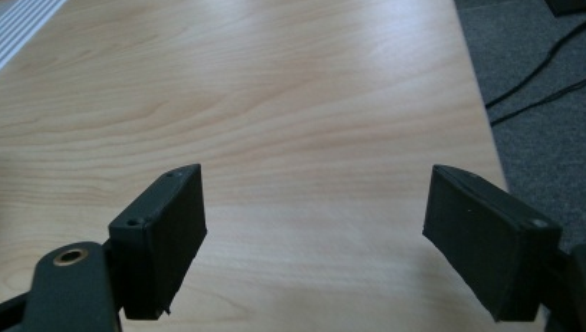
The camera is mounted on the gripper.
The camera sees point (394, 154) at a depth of 0.15 m.
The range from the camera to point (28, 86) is 0.31 m.
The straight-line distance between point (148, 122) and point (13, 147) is 0.14 m.
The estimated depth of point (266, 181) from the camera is 0.16 m.
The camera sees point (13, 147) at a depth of 0.25 m.
